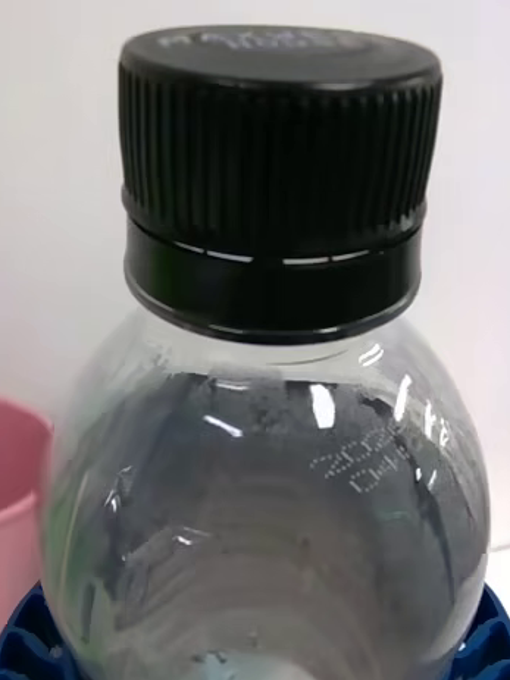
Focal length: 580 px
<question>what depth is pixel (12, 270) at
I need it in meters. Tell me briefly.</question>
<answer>Somewhere near 0.363m.</answer>
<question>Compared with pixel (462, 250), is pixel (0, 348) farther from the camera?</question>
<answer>nope</answer>
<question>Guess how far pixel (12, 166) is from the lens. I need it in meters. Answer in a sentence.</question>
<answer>Pixel (12, 166) sits about 0.346m away.</answer>
